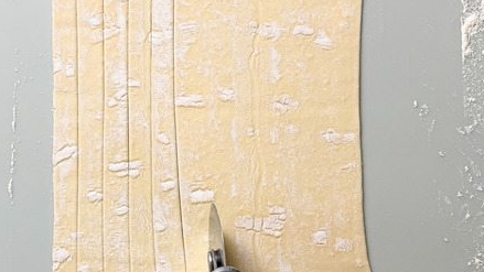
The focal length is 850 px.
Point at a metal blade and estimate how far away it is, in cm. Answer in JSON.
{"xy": [215, 241], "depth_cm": 58.9}
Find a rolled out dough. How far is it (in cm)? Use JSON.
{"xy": [206, 133], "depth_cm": 61.4}
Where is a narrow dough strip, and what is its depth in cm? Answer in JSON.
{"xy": [89, 147], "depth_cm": 61.3}
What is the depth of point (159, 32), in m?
0.619
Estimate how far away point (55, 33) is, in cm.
62.1
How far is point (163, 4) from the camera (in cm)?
62.0
